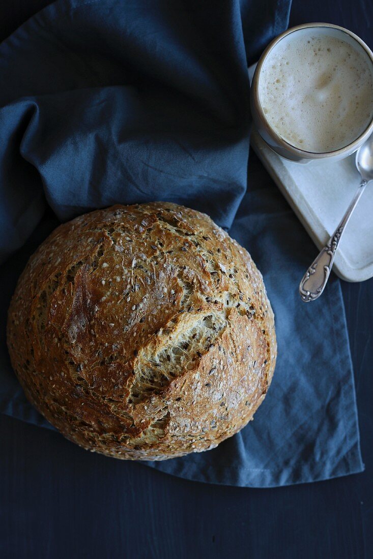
<question>Judging from the image, how far is the rustic bread located at (142, 332) from the spoon handle located at (326, 256)? In inches, please. Leave out the unit.</question>
<answer>6.7</answer>
<question>Is the rustic bread nearer to the point the photo was taken from than the spoon handle located at (326, 256)? (Y/N)</question>
<answer>Y</answer>
<question>Pixel (89, 269) and pixel (323, 456): how much farther off is the second one? In inches, please. Leave out the unit.</question>
<answer>3.8</answer>
